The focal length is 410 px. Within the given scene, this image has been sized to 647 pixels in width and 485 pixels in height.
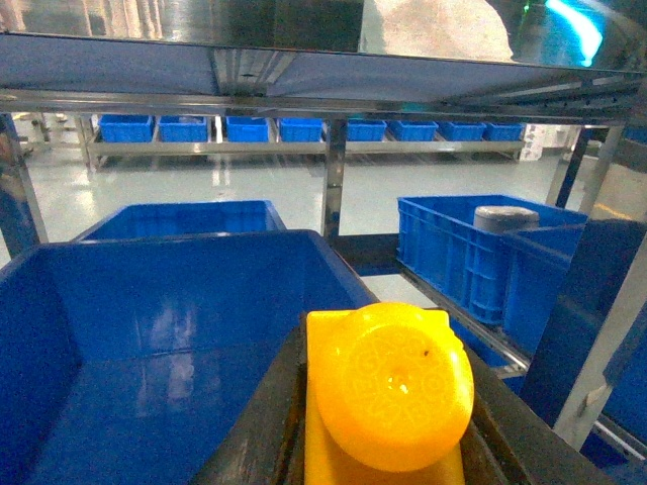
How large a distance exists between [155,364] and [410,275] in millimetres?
636

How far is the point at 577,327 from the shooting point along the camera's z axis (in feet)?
0.86

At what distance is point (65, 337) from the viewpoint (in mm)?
508

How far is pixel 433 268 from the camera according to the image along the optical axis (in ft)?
2.93

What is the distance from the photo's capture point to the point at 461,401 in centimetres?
6.7

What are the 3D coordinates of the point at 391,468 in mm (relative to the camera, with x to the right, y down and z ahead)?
(9, 34, 63)

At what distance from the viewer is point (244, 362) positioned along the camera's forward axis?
0.56m

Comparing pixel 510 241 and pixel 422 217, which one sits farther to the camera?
pixel 422 217

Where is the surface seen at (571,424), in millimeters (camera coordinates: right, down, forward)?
(175, 128, 297)

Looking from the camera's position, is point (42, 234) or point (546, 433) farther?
point (42, 234)

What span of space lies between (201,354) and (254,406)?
542mm

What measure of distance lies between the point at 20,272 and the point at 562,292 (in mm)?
513

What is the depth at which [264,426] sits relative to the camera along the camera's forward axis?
0.213 ft

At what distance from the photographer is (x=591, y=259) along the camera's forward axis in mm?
248

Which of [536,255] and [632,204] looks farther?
[536,255]

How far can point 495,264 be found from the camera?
26.49 inches

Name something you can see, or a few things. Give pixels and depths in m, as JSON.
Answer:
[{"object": "yellow block", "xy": [389, 394], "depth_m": 0.064}]

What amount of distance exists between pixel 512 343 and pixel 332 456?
687mm
